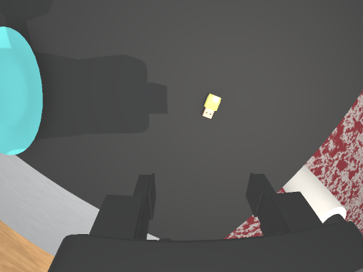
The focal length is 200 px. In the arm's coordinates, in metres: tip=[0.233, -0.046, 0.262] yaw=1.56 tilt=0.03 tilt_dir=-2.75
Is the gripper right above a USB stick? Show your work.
USB stick: at (211, 105)
Where the gripper would land: (190, 112)
Gap right in the picture ≈ 0.025 m
Gap up in the picture ≈ 0.011 m
Picture right, in the arm's axes = (cos(yaw), sin(yaw)) = (cos(1.56), sin(1.56)) = (0.011, 1.000)
Picture up, in the arm's axes = (-sin(yaw), cos(yaw)) = (-1.000, 0.011)
Move = gap right * picture right + gap up * picture up = 0.025 * (0.011, 1.000) + 0.011 * (-1.000, 0.011) = (-0.011, 0.025) m
Target = tip + move = (0.233, -0.046) + (-0.011, 0.025) = (0.222, -0.021) m
Distance to move = sqrt((-0.011)^2 + 0.025^2) = 0.027 m
Lined up (within 0.02 m)? 0.027 >= 0.02, so no
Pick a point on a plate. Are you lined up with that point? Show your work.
Plate: at (4, 91)
Where the gripper would land: (190, 112)
Gap right in the picture ≈ -0.303 m
Gap up in the picture ≈ 0.052 m
Picture right, in the arm's axes = (cos(yaw), sin(yaw)) = (cos(1.56), sin(1.56)) = (0.011, 1.000)
Picture up, in the arm's axes = (-sin(yaw), cos(yaw)) = (-1.000, 0.011)
Move = gap right * picture right + gap up * picture up = -0.303 * (0.011, 1.000) + 0.052 * (-1.000, 0.011) = (-0.055, -0.302) m
Target = tip + move = (0.233, -0.046) + (-0.055, -0.302) = (0.178, -0.348) m
Distance to move = sqrt((-0.055)^2 + (-0.302)^2) = 0.307 m
Lined up (within 0.02 m)? 0.307 >= 0.02, so no
